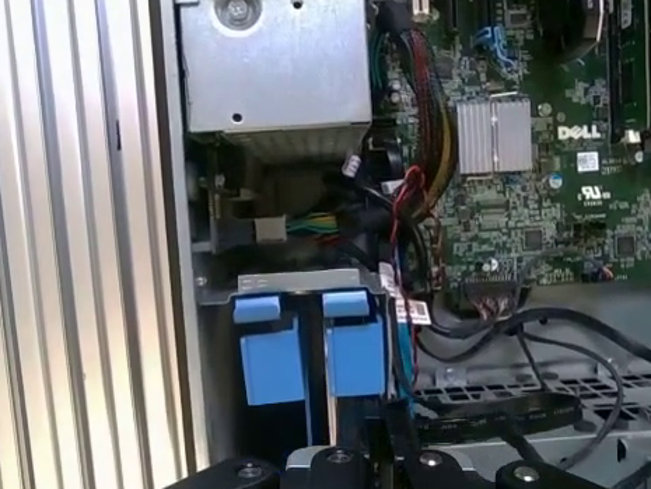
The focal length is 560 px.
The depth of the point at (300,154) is 0.275 meters.
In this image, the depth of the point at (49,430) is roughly 0.353 meters.
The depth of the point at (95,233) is 0.349 meters.
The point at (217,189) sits 0.217 meters from the camera.
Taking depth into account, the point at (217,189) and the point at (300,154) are 0.069 meters apart.
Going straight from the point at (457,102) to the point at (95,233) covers 0.236 meters.
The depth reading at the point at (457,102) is 0.328 meters.
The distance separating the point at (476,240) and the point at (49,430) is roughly 0.297 meters.
